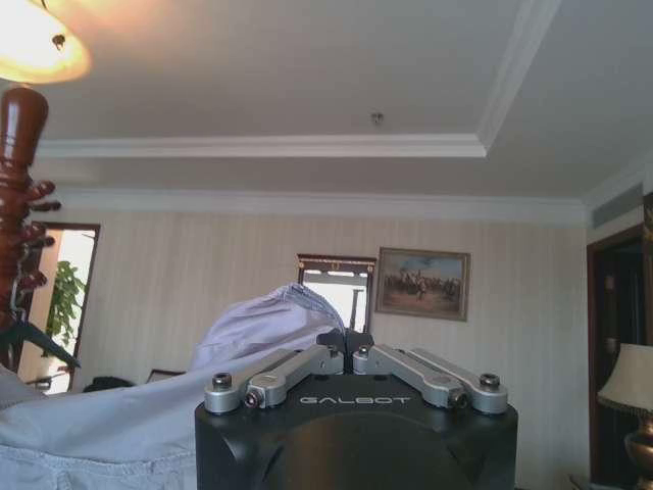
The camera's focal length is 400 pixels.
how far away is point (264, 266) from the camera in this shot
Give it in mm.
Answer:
around 4004 mm
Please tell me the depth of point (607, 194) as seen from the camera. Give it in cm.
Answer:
around 304.7 cm
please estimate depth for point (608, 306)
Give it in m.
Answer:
around 3.191 m
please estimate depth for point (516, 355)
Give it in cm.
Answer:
around 339.5 cm
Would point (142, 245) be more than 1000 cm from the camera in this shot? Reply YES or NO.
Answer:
NO
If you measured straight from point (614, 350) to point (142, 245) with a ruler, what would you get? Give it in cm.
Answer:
around 450.8 cm
